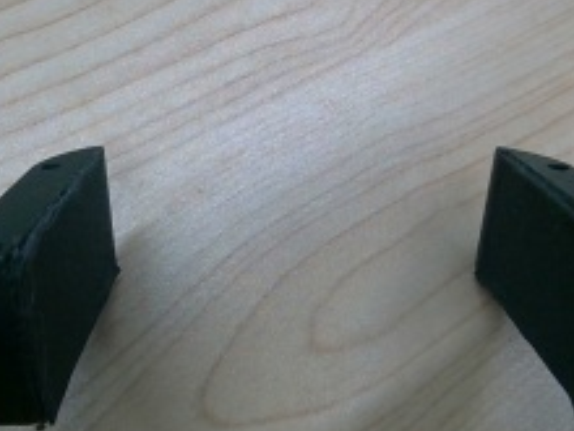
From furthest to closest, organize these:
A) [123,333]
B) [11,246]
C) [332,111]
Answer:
1. [332,111]
2. [123,333]
3. [11,246]

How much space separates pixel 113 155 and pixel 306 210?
41 millimetres

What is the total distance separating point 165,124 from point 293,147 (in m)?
0.027

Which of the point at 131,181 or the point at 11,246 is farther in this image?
the point at 131,181

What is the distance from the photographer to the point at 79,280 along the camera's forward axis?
8.1cm

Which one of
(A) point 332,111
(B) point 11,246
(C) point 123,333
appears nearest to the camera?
(B) point 11,246

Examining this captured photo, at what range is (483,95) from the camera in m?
0.126

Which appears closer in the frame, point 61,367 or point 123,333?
point 61,367

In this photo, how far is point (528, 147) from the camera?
0.121 m

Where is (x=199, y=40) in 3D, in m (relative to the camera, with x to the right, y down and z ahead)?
(-0.020, -0.040, 0.128)

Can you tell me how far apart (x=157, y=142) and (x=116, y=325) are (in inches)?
1.51

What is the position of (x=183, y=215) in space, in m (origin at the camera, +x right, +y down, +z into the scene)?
(-0.020, 0.000, 0.110)

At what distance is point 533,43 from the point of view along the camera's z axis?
5.24 inches

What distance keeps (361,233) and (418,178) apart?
0.018m

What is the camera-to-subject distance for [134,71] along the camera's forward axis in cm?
12.3

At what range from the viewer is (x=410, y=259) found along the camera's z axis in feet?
0.360

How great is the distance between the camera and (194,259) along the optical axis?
107 mm

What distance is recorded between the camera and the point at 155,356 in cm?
9.9

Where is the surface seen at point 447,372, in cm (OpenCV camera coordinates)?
(2.8, 2.8, 10.1)

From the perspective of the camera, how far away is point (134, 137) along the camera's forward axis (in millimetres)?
116

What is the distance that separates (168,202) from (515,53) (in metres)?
0.086

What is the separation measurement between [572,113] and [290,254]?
0.071 metres

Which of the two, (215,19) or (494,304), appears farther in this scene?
(215,19)
